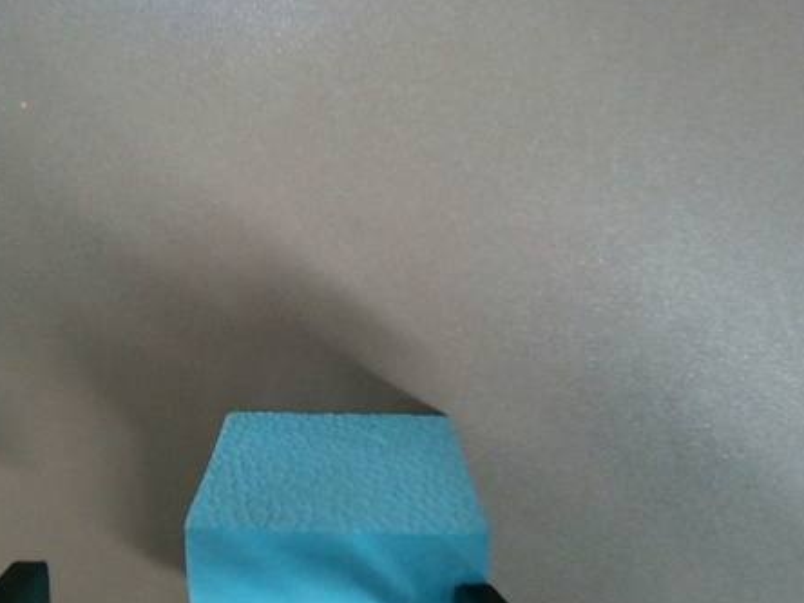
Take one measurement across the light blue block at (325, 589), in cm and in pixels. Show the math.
True size ≈ 5.2 cm
Opposite edges: (191, 589), (453, 589)
Size in pixels = 453 - 191 = 262 px
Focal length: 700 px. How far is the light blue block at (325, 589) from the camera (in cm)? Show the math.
Depth = focal length * true size / size in pixels = 700 * 5.2 / 262 = 13.9 cm
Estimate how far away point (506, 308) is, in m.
0.177
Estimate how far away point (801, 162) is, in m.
0.162
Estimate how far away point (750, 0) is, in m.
0.154
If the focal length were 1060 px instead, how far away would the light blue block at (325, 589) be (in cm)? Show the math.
Depth = focal length * true size / size in pixels = 1060 * 5.2 / 262 = 21.0 cm
